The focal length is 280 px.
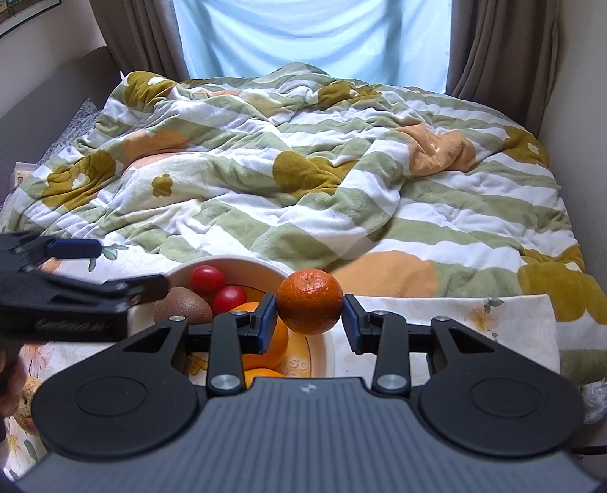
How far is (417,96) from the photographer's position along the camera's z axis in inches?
34.51

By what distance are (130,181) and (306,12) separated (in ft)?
3.344

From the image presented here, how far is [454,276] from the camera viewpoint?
40.5 centimetres

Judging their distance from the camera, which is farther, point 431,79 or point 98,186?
point 431,79

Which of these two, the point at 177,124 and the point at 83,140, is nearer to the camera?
the point at 177,124

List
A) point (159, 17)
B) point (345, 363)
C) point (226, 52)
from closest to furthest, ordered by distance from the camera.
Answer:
point (345, 363) → point (159, 17) → point (226, 52)

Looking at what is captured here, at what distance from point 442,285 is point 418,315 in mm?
182

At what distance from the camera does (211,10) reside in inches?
39.95

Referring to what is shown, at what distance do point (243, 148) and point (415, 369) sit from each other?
650 mm

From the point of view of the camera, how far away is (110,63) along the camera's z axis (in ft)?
3.477

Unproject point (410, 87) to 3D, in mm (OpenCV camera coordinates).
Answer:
(400, -562, 938)

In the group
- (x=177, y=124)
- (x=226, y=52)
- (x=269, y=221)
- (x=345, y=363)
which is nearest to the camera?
(x=345, y=363)

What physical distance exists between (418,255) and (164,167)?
63.5cm

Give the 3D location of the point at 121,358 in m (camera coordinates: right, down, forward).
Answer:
(-0.049, 0.033, 0.058)

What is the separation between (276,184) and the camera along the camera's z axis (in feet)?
2.026

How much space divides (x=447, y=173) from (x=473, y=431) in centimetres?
69.7

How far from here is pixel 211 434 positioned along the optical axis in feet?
0.132

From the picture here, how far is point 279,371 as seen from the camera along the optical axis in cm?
21.3

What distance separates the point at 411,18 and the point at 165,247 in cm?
125.7

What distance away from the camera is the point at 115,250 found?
1.103 ft

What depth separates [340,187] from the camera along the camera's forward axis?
20.91 inches

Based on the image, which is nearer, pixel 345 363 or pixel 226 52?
pixel 345 363

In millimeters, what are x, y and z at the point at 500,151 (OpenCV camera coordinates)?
(564, -238, 660)
